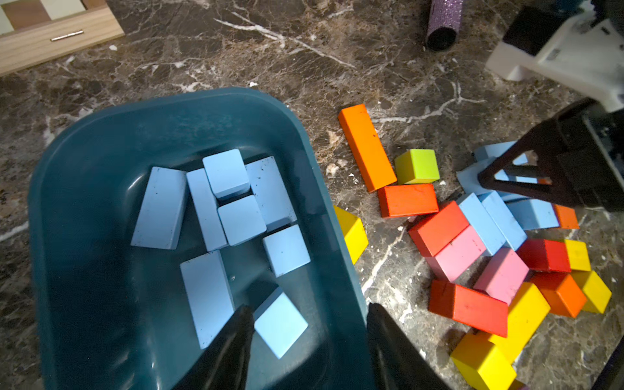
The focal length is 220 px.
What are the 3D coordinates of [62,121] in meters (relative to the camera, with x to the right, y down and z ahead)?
(-0.213, -0.055, 0.191)

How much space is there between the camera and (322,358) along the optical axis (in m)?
0.185

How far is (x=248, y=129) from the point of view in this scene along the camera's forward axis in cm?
19.5

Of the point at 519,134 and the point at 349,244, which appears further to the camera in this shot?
the point at 519,134

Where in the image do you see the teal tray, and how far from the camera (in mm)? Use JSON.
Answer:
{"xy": [101, 142], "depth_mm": 145}

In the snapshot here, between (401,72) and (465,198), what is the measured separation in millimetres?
169

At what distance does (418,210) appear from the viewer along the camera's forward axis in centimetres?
22.7

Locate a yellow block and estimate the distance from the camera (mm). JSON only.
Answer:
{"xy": [354, 233], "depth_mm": 195}

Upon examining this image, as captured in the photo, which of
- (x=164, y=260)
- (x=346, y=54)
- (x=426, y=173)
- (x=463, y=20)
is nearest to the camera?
(x=164, y=260)

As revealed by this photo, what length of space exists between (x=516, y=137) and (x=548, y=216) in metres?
0.118

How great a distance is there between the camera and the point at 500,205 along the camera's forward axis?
0.822 feet

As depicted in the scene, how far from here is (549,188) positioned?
183mm

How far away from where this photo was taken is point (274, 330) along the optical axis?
0.158 meters

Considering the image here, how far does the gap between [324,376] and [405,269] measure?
118mm

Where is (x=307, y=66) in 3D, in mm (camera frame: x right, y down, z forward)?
(2, -135, 259)

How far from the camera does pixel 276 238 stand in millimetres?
173

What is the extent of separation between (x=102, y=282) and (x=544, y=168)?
33.9 centimetres

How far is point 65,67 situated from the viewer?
20.2 centimetres

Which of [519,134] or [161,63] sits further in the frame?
[519,134]
